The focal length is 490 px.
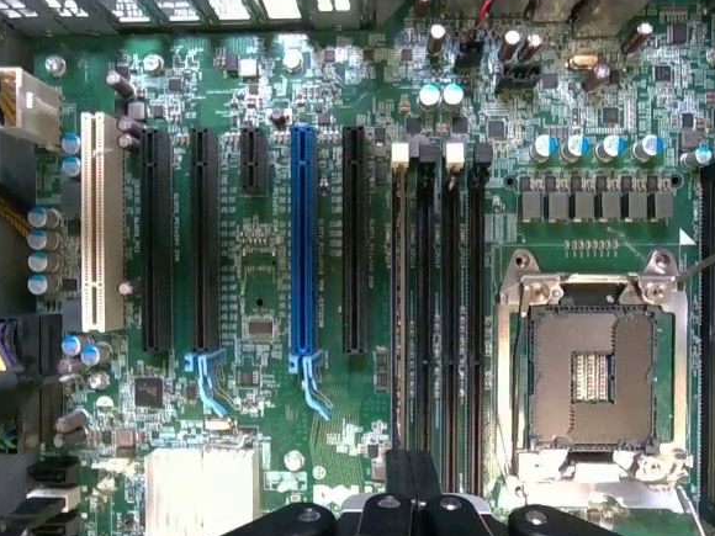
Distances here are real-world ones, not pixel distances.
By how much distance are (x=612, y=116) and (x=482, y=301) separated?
0.301ft

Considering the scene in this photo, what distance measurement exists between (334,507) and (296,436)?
0.034 metres

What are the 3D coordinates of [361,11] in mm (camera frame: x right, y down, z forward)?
(2, -100, 191)

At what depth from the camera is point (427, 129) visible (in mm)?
200

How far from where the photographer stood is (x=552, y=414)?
0.193 metres

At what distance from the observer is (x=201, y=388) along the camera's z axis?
0.187m

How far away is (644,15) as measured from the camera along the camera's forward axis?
0.194 meters

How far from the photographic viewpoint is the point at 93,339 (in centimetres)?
20.5

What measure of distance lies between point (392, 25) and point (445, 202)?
0.252ft

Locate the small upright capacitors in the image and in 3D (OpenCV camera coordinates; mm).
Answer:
[575,146], at (85, -48, 187)

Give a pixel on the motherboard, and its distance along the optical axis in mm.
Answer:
(261, 288), 203 mm

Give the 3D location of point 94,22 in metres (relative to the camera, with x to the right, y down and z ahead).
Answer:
(-0.106, -0.099, 0.200)

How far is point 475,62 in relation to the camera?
19.4 centimetres

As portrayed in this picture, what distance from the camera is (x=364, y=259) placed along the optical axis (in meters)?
0.197

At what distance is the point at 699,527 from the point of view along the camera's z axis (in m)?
0.167

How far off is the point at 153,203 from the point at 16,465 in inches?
4.79

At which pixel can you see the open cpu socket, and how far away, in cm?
(589, 376), 19.2 cm
